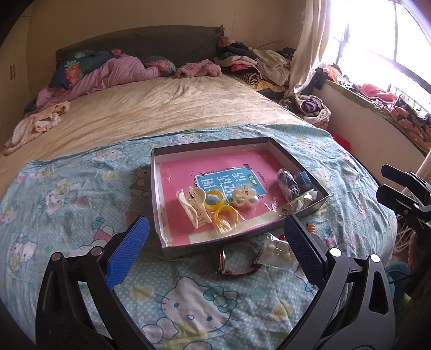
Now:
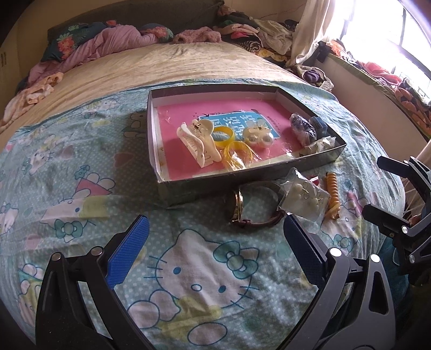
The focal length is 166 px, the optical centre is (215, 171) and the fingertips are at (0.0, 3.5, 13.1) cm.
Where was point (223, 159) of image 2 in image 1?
[213, 222]
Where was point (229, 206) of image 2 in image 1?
[216, 260]
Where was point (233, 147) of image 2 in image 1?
[222, 211]
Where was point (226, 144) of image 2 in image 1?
[216, 208]
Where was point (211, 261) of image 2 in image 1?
[201, 299]
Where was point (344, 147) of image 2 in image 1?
[327, 197]
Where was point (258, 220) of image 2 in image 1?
[239, 270]
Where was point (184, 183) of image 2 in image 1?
[182, 247]
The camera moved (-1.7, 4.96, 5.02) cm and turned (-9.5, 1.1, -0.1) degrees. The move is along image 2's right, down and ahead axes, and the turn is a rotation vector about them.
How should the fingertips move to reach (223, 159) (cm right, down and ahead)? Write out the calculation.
In image 1: (213, 222)
Lens distortion: small
Corrected for the turn = (213, 222) rotated by (9.5, -1.1, 0.1) degrees = (210, 193)
Disparity in y = 193 - 159 = 34 px
Pixels from centre = 193 - 171 = 22 px
Depth = (focal length * move down - pixels from centre * move ahead) / disparity = (166 * 4.96 - 22 * 5.02) / 34 = (823.36 - 110.44) / 34 = 712.92 / 34 = 21.0 cm
Right of the camera = (x - centre x) * depth / focal length = (223 - 215) * 21.0 / 166 = 1.0 cm
Down from the camera = (y - centre y) * depth / focal length = (159 - 171) * 21.0 / 166 = -1.5 cm
Offset = (right, down, depth) - fingertips = (1.0, -1.5, 21.0) - (0.0, 3.5, 13.1) = (1.0, -5.0, 7.9) cm
Between the fingers? no
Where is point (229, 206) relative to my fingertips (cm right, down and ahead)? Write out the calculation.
In image 1: (216, 260)
Lens distortion: too large to triangulate
Estimated depth: about 16.7 cm
Right of the camera = (x - centre x) * depth / focal length = (229 - 215) * 16.7 / 166 = 1.4 cm
Down from the camera = (y - centre y) * depth / focal length = (206 - 171) * 16.7 / 166 = 3.5 cm
Offset = (right, down, depth) - fingertips = (1.4, 3.5, 16.7) - (0.0, 3.5, 13.1) = (1.4, 0.0, 3.6) cm
Between the fingers? no
